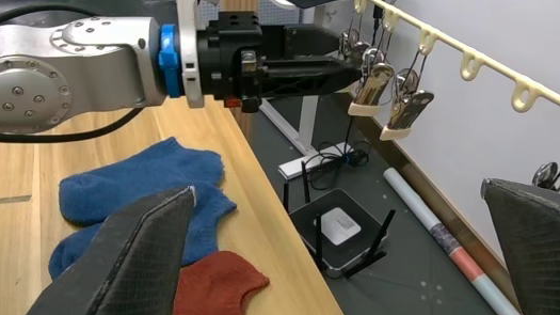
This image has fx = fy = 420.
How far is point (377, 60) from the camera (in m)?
0.297
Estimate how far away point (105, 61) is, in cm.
25.8
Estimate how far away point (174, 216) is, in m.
0.090
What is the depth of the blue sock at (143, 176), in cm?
45.6
